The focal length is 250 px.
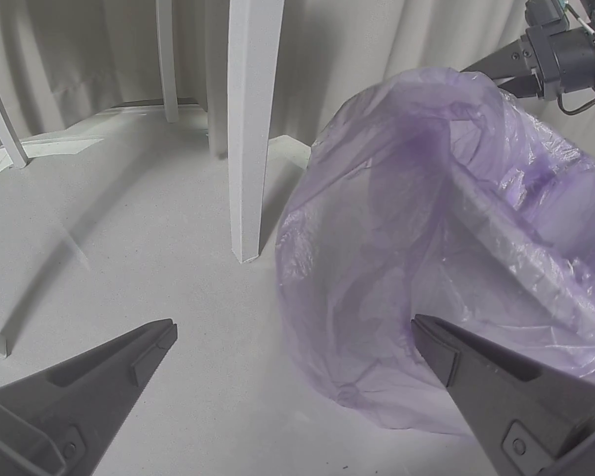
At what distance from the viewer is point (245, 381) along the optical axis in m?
0.232

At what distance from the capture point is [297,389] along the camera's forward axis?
0.235 meters

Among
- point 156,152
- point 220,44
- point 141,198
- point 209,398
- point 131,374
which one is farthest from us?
point 156,152

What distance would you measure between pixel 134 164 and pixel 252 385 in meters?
0.389

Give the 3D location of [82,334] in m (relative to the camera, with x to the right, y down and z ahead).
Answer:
(-0.230, 0.115, 0.219)

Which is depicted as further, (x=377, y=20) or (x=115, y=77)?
(x=115, y=77)

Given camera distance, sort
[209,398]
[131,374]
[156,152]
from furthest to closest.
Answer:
[156,152] > [209,398] > [131,374]

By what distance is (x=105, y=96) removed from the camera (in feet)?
1.281

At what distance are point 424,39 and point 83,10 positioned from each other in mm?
605

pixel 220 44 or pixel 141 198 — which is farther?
pixel 141 198

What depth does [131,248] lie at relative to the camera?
29.1 centimetres

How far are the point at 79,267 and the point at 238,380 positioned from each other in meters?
0.238

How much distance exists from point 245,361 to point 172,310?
3.75 inches

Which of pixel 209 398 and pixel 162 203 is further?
pixel 162 203

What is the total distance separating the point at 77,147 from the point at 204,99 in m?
0.286

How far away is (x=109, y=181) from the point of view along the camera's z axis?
349 mm

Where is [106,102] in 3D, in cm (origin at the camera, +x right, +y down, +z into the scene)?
(-40.7, -27.2, 40.1)

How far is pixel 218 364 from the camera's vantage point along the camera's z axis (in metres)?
0.237

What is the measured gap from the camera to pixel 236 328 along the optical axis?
26.1 cm

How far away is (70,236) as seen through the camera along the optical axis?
28.0cm

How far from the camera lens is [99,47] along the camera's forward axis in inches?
12.38

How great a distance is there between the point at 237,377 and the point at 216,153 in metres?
0.318

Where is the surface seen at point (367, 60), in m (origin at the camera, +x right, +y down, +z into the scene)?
(0.105, -0.253, 0.305)
